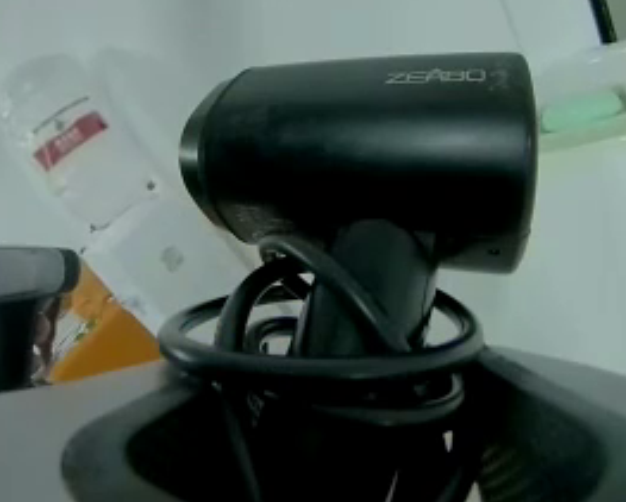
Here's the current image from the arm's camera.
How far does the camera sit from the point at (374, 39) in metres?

0.434m.

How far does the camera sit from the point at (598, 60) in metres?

0.287m.

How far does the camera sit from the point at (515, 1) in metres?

0.303m.

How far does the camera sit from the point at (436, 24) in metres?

0.375m.

